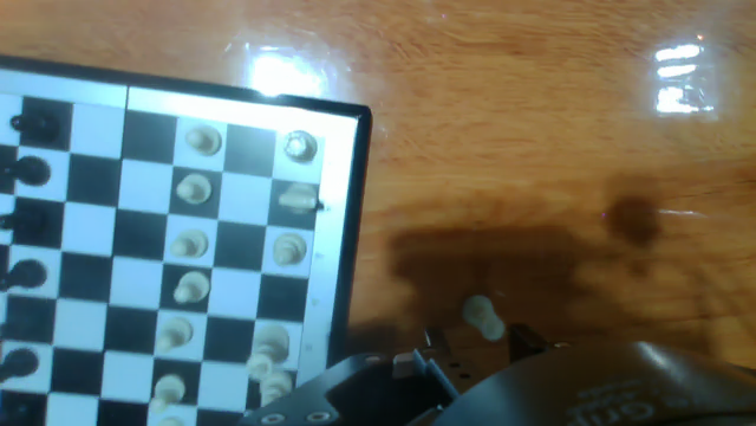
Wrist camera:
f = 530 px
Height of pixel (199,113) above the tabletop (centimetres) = 1.5
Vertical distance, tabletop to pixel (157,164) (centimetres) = 1.5
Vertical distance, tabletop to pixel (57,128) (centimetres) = 1.5
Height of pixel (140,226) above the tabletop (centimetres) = 1.5
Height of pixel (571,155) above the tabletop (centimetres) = 0.0
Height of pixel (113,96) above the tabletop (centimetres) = 1.5
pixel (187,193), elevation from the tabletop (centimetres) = 2.4
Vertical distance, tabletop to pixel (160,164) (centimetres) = 1.5
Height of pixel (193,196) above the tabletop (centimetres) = 2.3
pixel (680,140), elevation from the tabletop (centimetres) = 0.0
